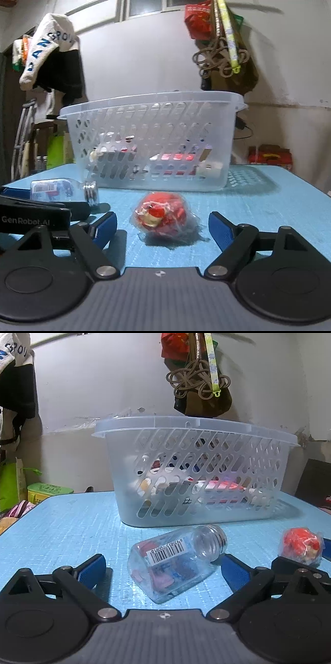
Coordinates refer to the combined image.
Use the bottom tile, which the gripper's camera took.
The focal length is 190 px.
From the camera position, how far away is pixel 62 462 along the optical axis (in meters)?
0.993

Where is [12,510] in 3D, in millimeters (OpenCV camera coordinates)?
(-748, 41, 703)

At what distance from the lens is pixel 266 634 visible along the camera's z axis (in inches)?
1.60

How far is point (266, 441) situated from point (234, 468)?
0.057 m

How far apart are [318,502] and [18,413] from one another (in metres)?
1.833

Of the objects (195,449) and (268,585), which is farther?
(195,449)

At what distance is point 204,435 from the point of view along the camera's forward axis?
190 millimetres

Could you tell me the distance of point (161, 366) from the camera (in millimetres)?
901

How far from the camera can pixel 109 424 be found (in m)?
0.180

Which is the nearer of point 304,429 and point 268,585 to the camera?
point 268,585

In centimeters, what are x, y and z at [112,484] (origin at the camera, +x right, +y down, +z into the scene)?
(-30.6, -8.3, 105.8)

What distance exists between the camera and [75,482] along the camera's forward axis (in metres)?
1.032

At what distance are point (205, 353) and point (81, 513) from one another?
0.872 meters

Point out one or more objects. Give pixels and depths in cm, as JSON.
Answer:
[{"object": "basket", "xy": [196, 424], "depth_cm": 18.3}, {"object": "table", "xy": [61, 526], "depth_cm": 22.9}]

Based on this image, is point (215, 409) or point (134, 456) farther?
point (215, 409)

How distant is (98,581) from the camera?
131 millimetres

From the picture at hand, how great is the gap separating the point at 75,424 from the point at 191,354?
28.98 inches

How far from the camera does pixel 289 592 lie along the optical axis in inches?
2.47
